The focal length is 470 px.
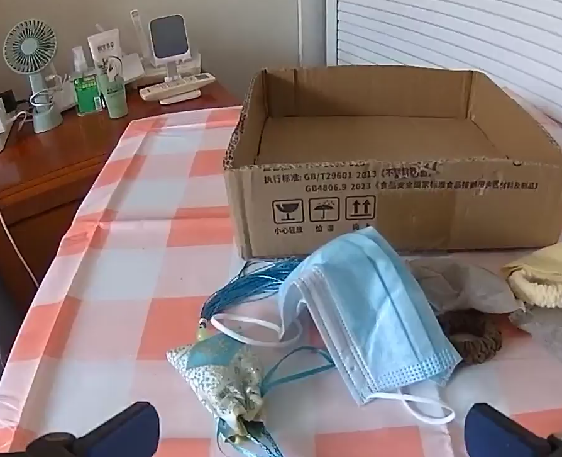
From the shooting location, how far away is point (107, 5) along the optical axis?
2.937 ft

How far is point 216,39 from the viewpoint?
3.436 feet

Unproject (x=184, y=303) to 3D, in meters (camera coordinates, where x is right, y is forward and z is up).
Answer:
(-0.068, 0.319, -0.051)

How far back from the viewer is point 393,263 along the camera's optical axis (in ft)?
0.76

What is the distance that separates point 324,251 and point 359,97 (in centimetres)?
33.3

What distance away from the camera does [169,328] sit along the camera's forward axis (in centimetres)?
30.1

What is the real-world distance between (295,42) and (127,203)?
85.2 cm

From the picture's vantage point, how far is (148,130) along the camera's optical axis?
1.838ft

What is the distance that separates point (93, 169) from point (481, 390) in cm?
59.6

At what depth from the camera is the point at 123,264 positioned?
355 mm

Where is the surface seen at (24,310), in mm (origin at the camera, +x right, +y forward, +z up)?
(-445, 712, -125)

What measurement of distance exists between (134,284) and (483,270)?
0.806 feet

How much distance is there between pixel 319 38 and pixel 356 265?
3.358 ft

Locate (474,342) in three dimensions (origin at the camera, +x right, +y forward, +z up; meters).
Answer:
(0.111, 0.247, -0.063)

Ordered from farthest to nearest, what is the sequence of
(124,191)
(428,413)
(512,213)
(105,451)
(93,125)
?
(93,125) > (124,191) > (512,213) > (428,413) > (105,451)

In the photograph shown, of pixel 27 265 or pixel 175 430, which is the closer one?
pixel 175 430

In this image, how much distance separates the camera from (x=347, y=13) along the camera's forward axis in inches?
39.58

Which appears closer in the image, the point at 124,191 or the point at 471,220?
the point at 471,220

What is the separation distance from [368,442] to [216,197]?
266 mm

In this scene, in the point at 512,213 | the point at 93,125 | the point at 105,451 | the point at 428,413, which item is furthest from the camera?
the point at 93,125

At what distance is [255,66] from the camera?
1127mm

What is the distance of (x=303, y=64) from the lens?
3.801 ft

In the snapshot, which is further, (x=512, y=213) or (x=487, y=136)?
(x=487, y=136)
